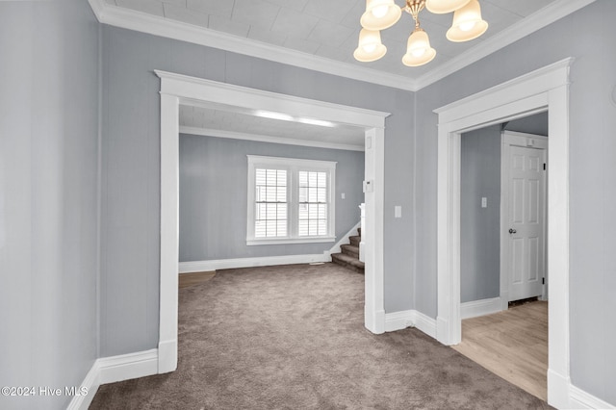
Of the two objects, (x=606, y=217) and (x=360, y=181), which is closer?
(x=606, y=217)

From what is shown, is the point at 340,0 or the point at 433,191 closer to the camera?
the point at 340,0

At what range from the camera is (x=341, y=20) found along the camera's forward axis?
2254mm

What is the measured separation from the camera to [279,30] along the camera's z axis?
239 centimetres

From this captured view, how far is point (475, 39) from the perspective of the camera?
2471mm

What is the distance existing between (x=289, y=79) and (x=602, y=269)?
2.75 m

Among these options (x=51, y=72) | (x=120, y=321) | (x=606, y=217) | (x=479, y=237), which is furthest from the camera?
(x=479, y=237)

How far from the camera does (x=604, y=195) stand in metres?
1.79

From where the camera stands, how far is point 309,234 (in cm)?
658

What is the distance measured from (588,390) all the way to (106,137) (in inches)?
146

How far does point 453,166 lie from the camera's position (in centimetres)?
286

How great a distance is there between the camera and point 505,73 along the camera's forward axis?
2375mm

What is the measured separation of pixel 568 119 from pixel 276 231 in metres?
5.13

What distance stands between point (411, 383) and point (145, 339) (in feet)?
6.82

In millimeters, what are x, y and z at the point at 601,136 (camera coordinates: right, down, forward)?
(1829, -430, 1797)

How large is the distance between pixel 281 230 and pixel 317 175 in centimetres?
151

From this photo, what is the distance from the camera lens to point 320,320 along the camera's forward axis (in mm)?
3328

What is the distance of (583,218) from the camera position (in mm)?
1885

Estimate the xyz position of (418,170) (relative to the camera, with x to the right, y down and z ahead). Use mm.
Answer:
(1239, -384, 3236)

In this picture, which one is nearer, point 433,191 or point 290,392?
point 290,392

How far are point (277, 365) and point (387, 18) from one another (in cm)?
251

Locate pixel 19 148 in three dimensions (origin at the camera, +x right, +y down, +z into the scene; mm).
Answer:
(-1172, -229, 1170)

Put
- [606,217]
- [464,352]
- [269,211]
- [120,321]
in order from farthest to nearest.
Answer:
[269,211] > [464,352] > [120,321] > [606,217]
